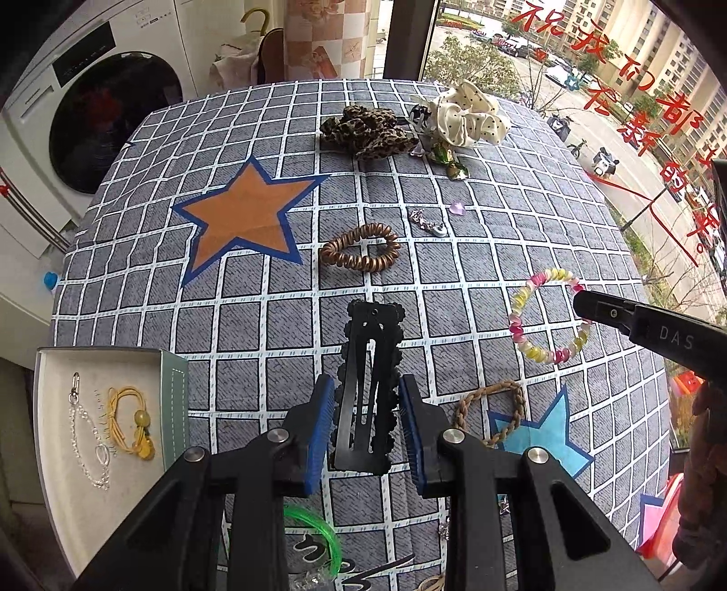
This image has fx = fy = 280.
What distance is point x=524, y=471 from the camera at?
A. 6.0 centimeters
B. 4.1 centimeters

A. 6.0 centimeters

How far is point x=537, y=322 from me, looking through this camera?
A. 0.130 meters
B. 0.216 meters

B. 0.216 meters

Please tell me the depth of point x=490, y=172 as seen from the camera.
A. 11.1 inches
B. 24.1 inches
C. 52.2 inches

A. 11.1 inches

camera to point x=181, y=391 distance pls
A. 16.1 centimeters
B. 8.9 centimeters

A. 16.1 centimeters

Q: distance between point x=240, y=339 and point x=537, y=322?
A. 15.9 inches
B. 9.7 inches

B. 9.7 inches

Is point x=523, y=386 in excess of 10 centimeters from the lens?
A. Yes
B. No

A. Yes

